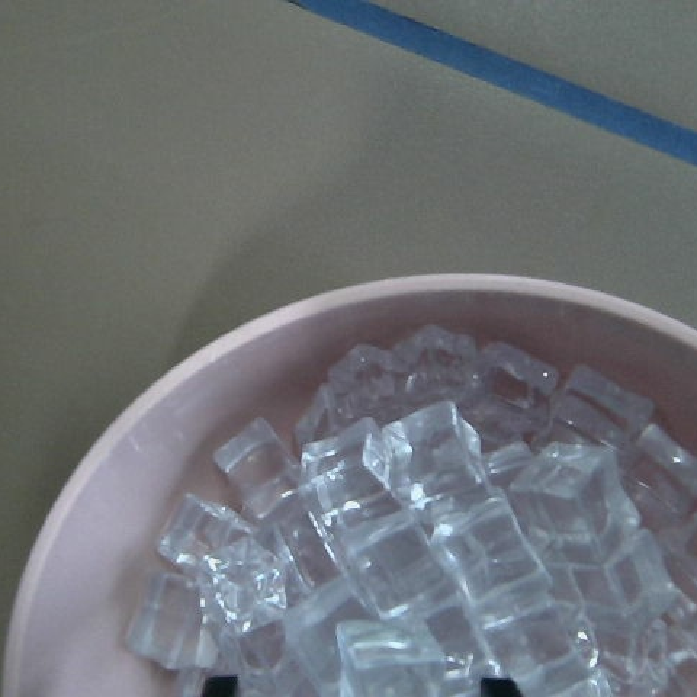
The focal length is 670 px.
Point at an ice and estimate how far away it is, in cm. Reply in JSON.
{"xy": [388, 659], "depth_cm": 17.7}
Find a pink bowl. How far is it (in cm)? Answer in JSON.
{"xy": [90, 562], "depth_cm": 17.3}
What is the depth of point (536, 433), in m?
0.190
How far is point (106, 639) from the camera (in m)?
0.190
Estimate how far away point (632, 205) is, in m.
0.228
